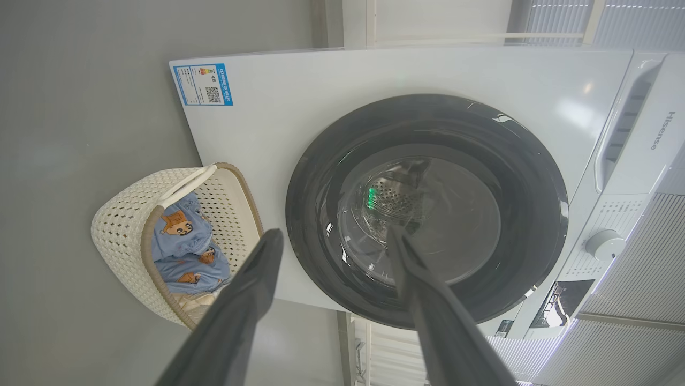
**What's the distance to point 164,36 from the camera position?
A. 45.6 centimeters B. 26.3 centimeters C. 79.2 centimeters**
A

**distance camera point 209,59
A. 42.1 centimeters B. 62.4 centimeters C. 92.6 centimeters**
A

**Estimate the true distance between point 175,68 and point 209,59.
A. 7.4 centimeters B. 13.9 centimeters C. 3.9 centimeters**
A

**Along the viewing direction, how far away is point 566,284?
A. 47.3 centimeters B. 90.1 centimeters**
A

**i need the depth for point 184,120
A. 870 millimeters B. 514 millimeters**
B

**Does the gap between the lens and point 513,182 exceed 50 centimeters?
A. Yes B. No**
B

